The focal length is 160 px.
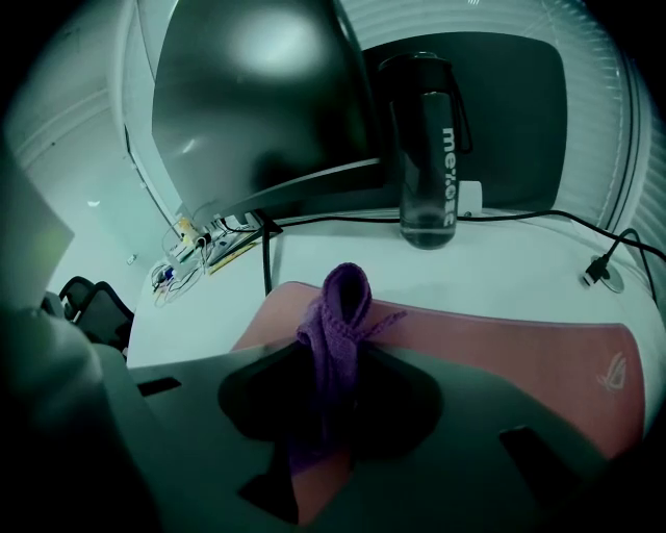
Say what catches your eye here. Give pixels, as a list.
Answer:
- purple cloth (338, 311)
- dark water bottle (426, 156)
- black cable (604, 265)

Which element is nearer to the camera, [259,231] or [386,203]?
[386,203]

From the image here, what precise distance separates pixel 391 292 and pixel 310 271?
117 millimetres

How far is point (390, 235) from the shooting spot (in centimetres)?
22.6

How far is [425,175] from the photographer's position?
0.125 meters

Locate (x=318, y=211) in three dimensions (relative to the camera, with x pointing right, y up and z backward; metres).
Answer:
(-0.033, 0.117, -0.348)

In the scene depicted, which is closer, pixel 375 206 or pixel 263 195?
pixel 263 195

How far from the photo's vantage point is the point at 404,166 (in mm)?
132

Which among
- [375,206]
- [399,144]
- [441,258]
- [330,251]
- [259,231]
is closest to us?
[399,144]

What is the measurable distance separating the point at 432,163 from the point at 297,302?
200 mm

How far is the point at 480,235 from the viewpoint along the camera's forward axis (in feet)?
0.537

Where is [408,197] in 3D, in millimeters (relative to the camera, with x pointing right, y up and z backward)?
(80, 71, -152)

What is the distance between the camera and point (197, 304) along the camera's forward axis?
0.261m

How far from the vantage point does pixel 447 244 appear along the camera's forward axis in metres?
0.176

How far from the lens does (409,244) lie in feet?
0.655

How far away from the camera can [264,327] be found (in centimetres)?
16.5

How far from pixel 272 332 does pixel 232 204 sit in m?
0.178

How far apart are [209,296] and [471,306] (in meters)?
0.404
